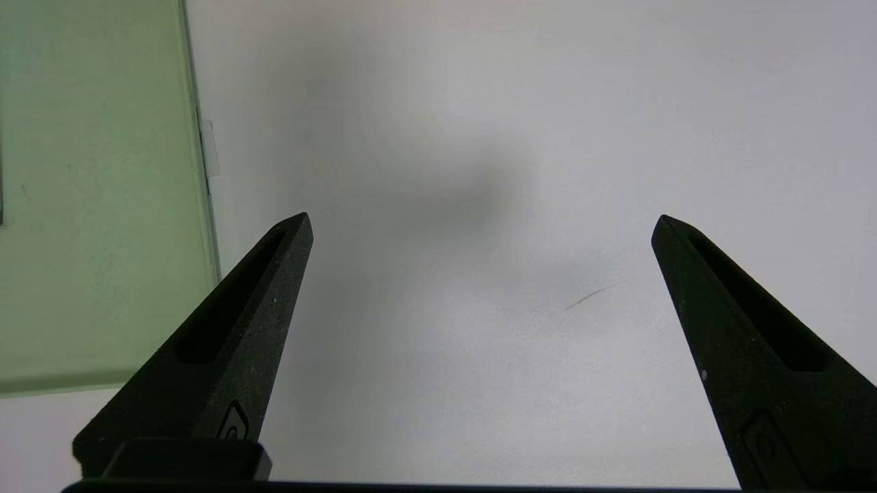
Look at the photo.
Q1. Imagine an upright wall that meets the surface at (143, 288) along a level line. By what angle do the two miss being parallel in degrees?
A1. about 90 deg

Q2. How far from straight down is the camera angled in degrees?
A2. about 3 deg

